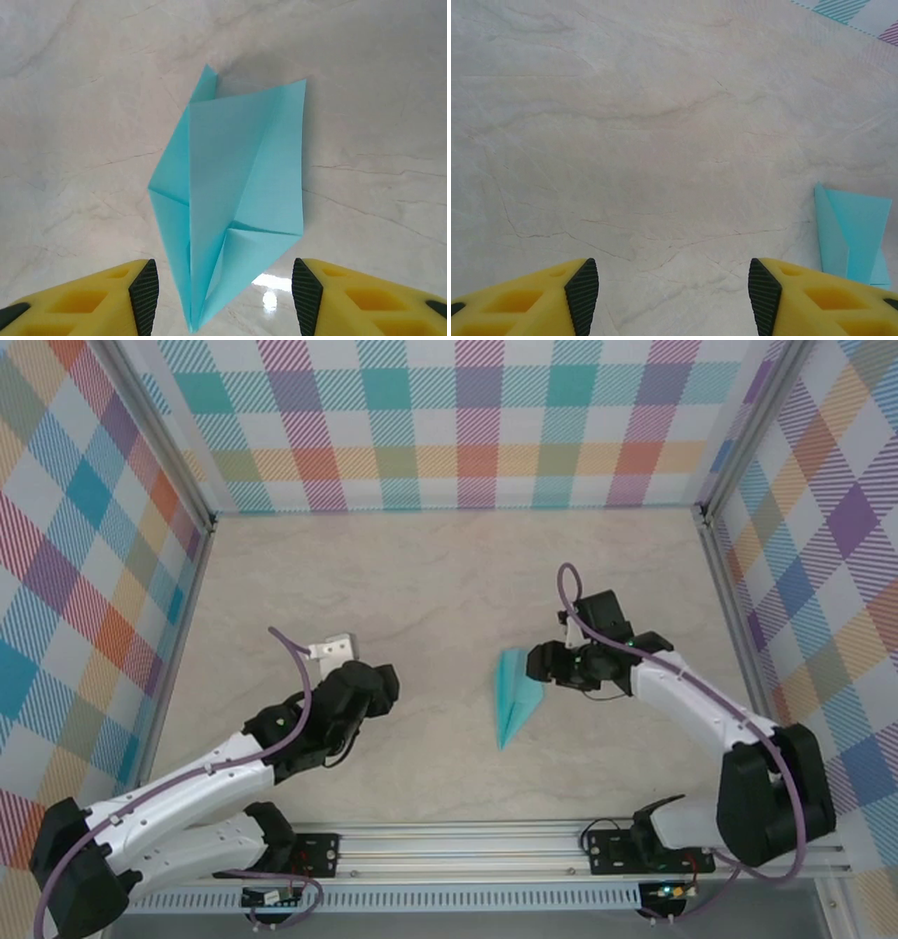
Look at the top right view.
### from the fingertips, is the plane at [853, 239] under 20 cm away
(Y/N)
N.

